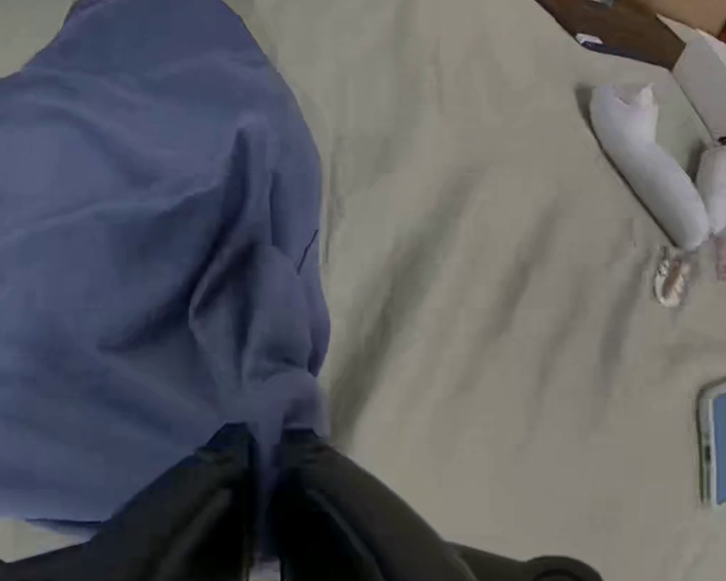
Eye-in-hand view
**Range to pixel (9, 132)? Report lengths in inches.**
6.8 inches

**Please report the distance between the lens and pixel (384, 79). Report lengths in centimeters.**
23.7 centimeters

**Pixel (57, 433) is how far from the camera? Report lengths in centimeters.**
13.4 centimeters

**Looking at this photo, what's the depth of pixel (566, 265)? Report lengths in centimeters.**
20.3 centimeters

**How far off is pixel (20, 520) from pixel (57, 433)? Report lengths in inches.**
2.1 inches

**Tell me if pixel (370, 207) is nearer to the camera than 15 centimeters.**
No

